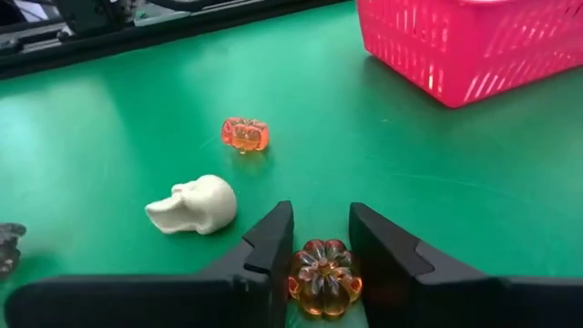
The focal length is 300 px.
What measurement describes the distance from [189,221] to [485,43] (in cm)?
15.3

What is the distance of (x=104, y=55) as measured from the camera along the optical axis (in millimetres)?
285

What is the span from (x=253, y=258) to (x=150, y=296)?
0.03m

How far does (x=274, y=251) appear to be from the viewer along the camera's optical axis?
6.9cm

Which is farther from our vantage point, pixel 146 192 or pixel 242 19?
pixel 242 19

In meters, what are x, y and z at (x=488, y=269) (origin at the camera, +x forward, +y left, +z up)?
(0.095, -0.063, -0.034)

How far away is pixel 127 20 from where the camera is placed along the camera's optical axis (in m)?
0.29

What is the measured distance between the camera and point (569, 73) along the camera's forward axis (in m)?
0.17

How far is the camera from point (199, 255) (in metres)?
0.11

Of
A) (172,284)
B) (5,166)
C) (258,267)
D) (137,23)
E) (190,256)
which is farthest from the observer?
(137,23)

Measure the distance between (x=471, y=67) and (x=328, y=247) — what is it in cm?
11.5

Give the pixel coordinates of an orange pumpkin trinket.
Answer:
(325, 279)

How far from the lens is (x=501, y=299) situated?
36mm

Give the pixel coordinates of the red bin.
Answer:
(474, 46)

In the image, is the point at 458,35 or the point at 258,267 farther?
the point at 458,35

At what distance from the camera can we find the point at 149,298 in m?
0.03

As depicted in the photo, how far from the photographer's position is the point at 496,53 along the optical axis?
14.1cm

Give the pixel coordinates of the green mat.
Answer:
(474,182)

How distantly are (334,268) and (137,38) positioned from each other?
0.30 m

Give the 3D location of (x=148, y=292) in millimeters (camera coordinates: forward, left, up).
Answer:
(34, 17, -15)
